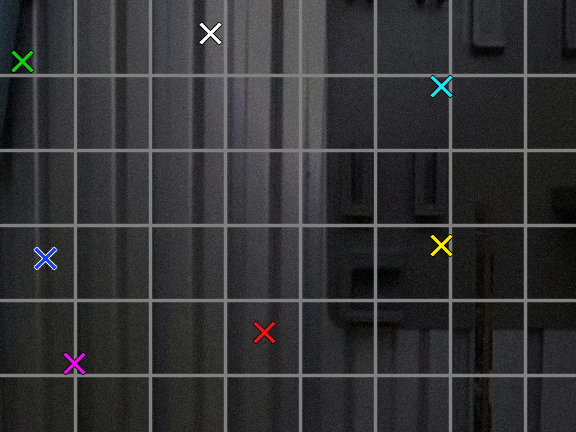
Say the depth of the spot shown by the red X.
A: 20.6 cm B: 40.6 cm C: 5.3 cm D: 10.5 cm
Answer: B
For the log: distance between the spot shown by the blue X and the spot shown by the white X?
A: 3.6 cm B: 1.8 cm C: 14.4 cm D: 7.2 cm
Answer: C
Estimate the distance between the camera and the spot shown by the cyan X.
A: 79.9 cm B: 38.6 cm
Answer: B
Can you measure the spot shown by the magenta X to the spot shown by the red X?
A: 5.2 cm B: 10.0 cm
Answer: B
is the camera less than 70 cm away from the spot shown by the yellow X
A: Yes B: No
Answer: A
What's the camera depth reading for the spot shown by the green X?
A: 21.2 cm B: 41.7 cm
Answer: B
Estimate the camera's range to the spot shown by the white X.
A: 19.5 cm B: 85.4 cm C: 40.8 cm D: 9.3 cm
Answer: C
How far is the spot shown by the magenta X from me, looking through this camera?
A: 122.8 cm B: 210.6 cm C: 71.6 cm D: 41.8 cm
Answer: D
